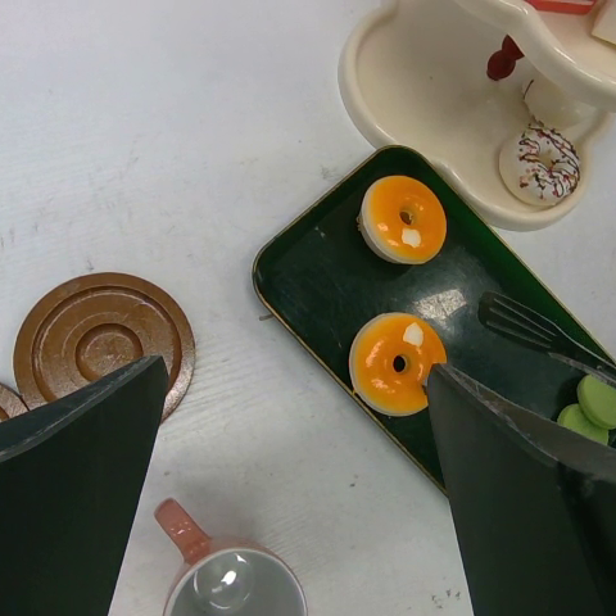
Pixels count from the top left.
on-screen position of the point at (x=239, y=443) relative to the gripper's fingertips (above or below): below
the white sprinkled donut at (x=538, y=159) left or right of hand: right
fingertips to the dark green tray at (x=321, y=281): 23.1 cm
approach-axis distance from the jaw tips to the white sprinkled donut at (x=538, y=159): 28.3 cm
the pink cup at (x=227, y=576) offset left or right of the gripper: 4.3 cm left
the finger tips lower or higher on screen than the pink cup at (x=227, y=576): higher
